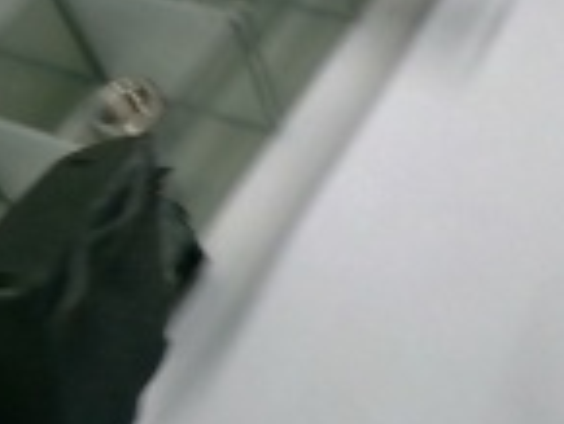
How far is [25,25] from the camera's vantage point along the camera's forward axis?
243 millimetres

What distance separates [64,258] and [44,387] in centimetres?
1.2

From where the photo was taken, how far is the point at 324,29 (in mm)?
242

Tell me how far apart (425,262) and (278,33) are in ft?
0.232

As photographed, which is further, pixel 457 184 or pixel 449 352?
pixel 457 184

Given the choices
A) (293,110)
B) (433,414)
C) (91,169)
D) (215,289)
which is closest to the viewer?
(91,169)

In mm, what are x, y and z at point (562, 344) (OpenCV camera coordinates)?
(61, 29, 178)

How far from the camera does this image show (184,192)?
20.6 cm

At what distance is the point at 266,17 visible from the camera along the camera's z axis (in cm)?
21.3

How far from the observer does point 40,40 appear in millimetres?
249

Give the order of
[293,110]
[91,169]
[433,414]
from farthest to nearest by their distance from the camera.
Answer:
[293,110]
[433,414]
[91,169]

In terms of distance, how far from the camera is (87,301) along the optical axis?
0.080m

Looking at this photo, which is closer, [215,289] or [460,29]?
[215,289]

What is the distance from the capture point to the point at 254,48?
21.2 centimetres

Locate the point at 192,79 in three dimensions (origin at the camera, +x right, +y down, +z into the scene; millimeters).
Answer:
(-19, -30, 194)

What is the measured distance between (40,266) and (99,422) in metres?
0.017

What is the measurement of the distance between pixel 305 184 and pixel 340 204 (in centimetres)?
1.3

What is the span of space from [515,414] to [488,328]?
0.070ft

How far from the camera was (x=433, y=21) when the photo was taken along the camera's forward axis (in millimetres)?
252

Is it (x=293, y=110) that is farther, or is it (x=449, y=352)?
(x=293, y=110)

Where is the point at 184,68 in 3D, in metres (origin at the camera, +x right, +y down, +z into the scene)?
(-0.026, -0.039, 0.235)

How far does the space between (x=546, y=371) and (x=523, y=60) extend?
97mm

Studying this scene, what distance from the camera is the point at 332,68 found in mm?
250
